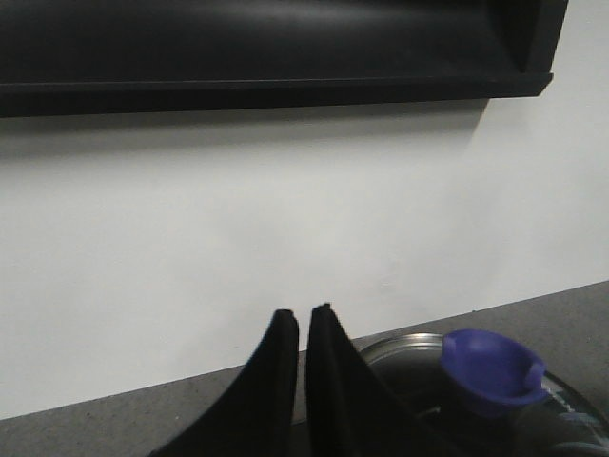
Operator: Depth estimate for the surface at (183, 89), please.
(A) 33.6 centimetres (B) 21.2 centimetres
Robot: A
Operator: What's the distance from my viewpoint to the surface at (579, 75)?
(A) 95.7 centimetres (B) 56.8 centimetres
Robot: B
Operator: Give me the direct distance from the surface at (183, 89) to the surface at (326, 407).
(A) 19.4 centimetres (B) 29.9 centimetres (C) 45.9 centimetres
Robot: B
